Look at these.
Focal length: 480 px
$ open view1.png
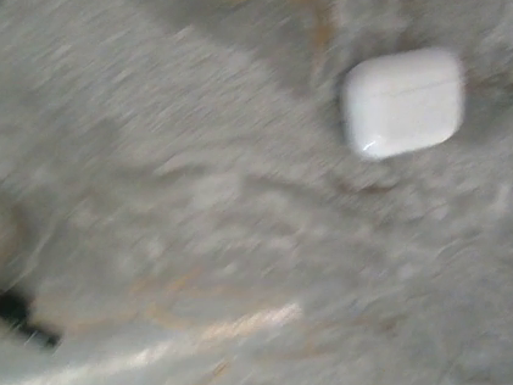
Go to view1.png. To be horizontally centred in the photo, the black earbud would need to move right.
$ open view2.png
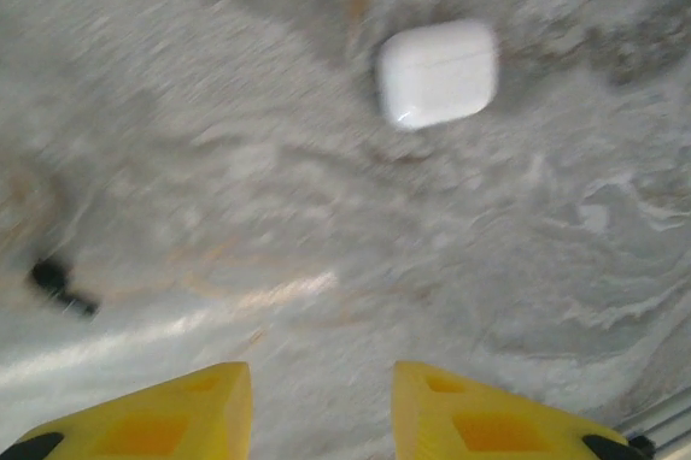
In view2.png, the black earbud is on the left.
